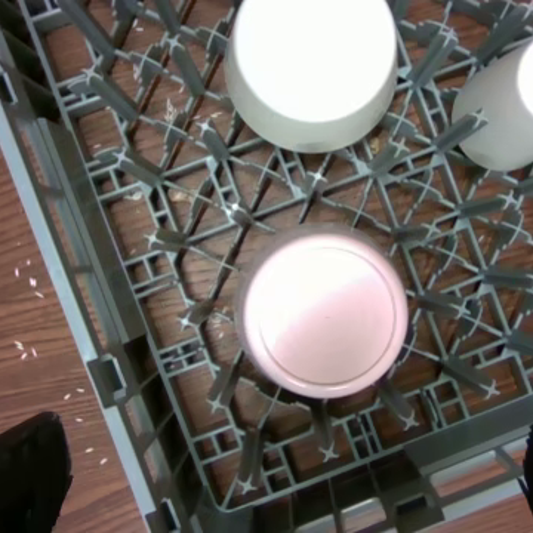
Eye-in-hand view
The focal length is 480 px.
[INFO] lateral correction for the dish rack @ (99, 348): left
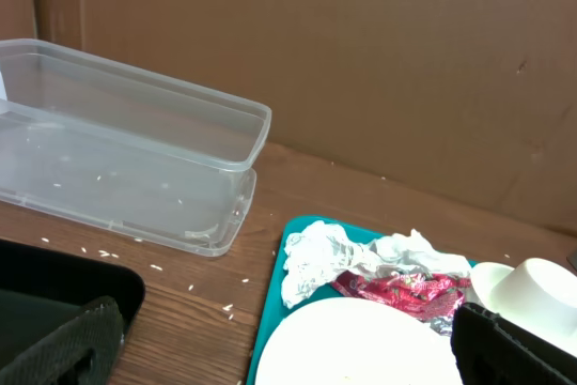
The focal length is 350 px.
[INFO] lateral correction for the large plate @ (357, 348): right
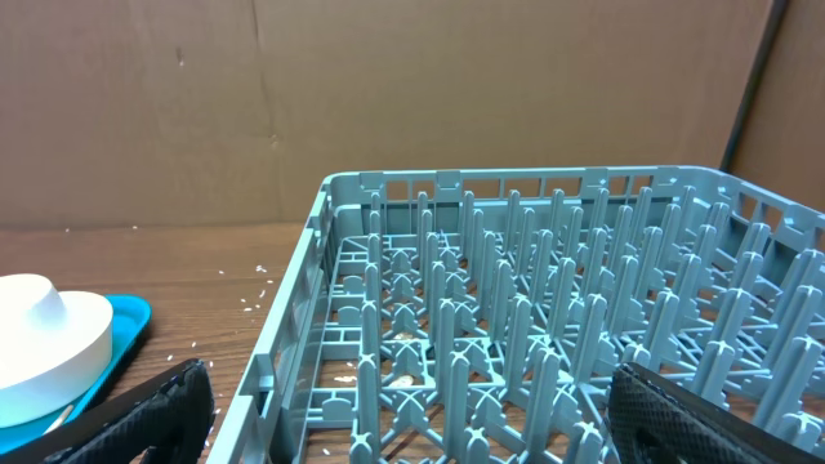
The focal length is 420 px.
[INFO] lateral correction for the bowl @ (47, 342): left
